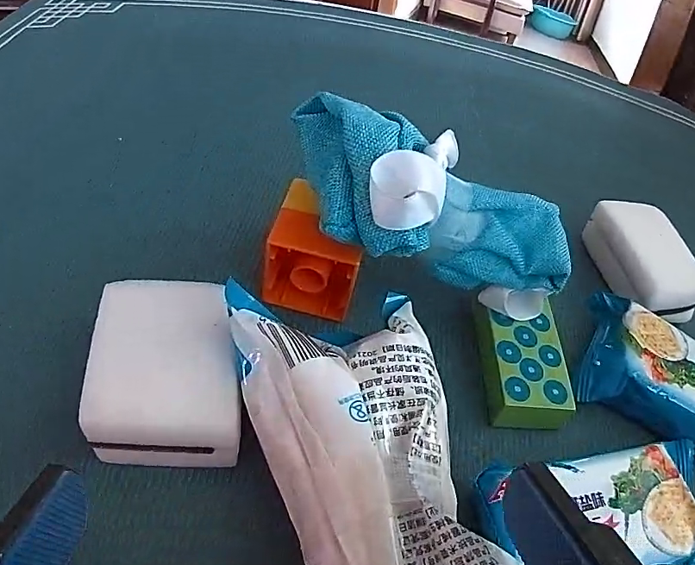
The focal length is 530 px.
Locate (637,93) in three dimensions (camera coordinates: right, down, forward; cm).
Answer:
(28.6, -18.7, 44.3)

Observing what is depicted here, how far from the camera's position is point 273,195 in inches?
9.45

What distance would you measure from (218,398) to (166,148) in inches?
6.42

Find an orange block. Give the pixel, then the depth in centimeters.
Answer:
(309, 262), 18.1 centimeters

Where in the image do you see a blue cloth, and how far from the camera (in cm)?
(516,236), 18.7 cm

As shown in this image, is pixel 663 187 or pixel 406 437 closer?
pixel 406 437

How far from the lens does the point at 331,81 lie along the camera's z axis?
0.326 metres

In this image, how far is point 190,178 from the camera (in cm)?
24.0

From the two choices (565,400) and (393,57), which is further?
(393,57)

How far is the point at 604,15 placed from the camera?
3.274 meters

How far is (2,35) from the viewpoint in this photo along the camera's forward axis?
13.34 inches

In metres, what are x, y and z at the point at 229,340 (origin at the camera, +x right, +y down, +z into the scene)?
(-0.034, 0.016, 0.149)

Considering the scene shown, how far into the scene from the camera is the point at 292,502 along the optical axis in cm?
12.1

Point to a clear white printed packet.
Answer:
(382, 487)

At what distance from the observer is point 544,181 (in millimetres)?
291

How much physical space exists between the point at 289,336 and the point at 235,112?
18.8 centimetres

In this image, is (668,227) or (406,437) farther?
(668,227)

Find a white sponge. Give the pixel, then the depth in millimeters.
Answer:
[162, 375], 137 millimeters

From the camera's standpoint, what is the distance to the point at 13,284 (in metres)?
0.182

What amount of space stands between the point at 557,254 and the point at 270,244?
0.336ft

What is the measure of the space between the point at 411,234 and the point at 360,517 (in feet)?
0.245

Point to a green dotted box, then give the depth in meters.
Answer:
(524, 371), 0.177 meters
